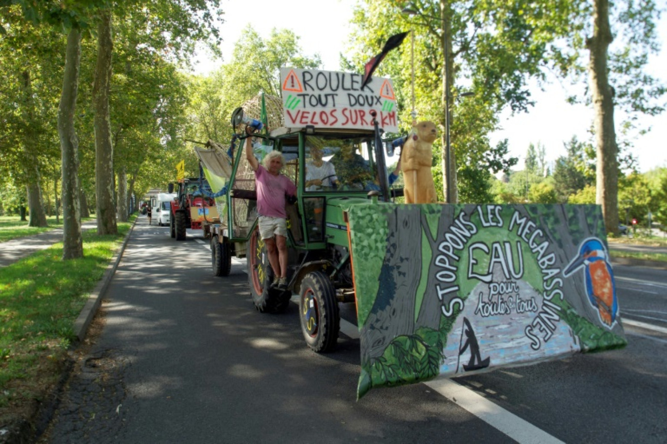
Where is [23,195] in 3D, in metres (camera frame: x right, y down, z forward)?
(-30.82, -2.59, 50.94)

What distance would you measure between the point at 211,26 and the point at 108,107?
212 inches

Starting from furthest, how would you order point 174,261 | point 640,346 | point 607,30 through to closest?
point 607,30 > point 174,261 > point 640,346

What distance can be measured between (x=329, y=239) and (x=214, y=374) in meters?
1.93

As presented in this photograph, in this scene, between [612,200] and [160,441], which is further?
[612,200]

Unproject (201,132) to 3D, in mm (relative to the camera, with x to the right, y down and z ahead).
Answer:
(-13912, -9437, 54094)

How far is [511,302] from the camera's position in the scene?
161 inches

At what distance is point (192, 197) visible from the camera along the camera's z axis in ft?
70.0

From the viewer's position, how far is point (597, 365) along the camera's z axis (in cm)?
500

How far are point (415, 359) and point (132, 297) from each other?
6749 millimetres

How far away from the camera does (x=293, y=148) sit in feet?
21.3

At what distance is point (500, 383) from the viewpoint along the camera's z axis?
4520 millimetres

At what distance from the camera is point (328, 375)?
191 inches

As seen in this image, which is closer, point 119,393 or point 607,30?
point 119,393

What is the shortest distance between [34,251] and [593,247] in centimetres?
1719

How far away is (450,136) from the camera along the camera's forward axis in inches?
1104

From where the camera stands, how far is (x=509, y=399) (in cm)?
416

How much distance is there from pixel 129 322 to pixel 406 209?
195 inches

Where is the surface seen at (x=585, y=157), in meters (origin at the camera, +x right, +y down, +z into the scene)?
(11.42, -2.91, 23.27)

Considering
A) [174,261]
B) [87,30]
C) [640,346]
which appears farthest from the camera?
[174,261]

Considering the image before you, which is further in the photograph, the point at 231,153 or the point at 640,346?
the point at 231,153

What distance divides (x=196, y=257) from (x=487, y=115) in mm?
18462

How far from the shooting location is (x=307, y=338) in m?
5.65
